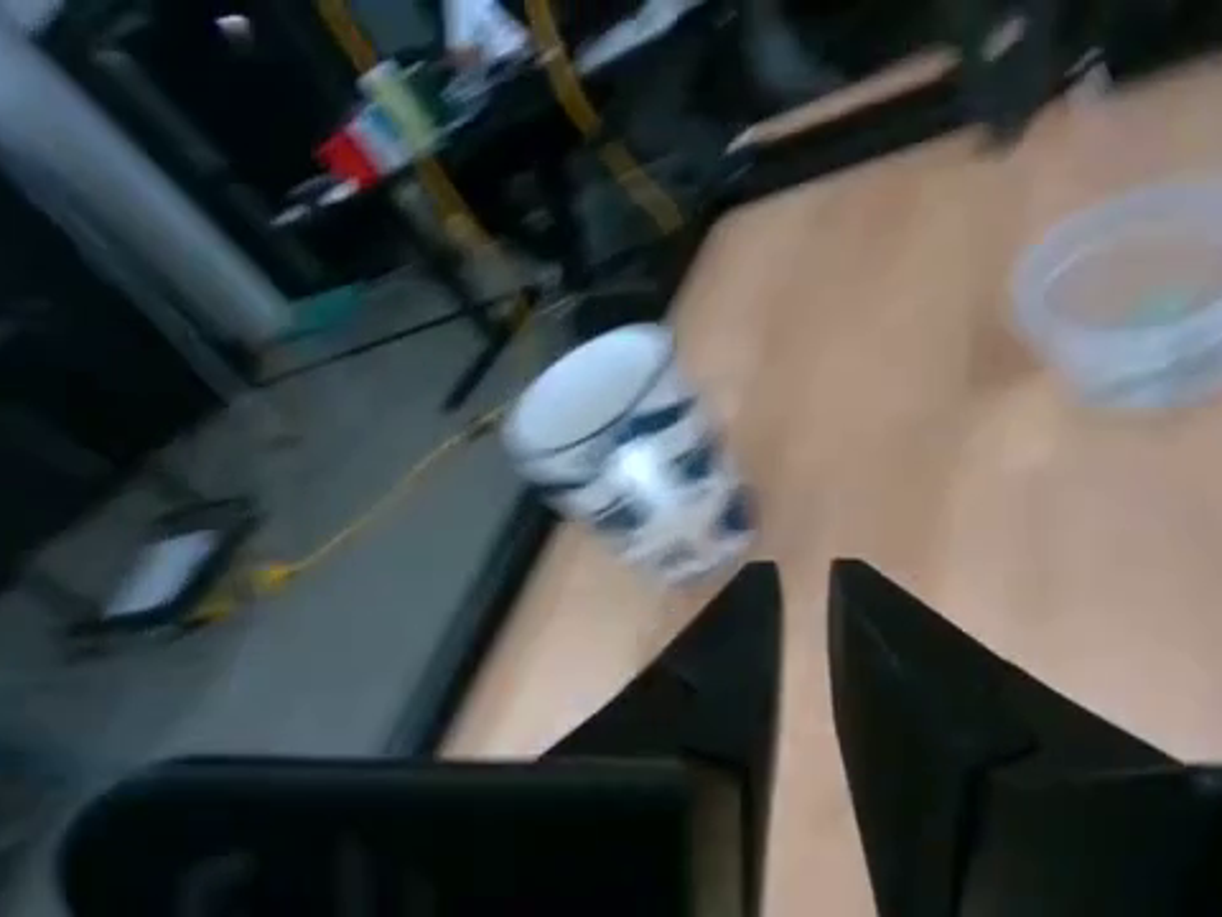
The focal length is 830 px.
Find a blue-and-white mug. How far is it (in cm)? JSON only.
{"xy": [612, 444], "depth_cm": 33.8}
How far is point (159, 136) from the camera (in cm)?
380.4
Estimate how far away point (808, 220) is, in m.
0.646
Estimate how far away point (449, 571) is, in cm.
227.6
